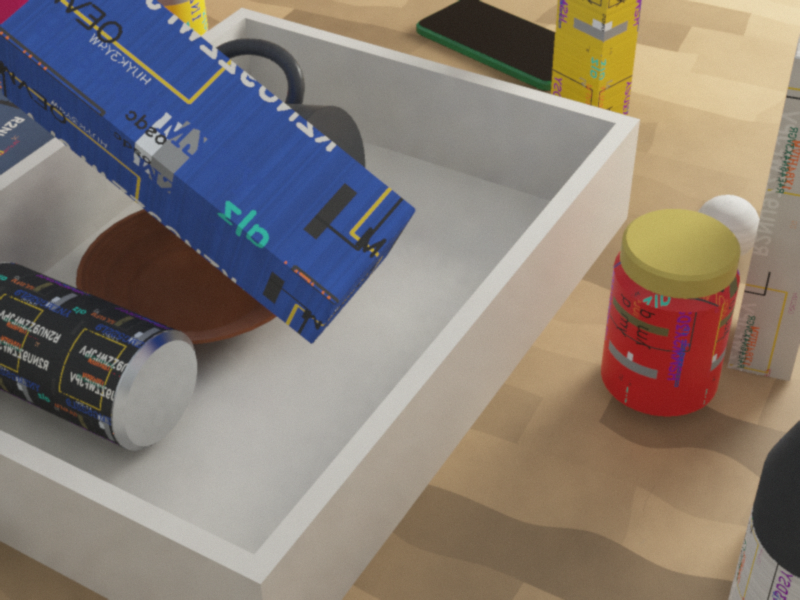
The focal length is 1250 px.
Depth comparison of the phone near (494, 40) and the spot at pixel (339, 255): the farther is the phone near (494, 40).
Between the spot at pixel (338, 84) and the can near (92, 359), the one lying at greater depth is the spot at pixel (338, 84).
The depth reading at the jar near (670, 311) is 622 mm.
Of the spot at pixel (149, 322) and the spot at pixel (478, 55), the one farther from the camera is the spot at pixel (478, 55).
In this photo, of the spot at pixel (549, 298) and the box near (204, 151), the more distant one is the spot at pixel (549, 298).
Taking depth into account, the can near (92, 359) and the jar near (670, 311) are 289 mm apart.
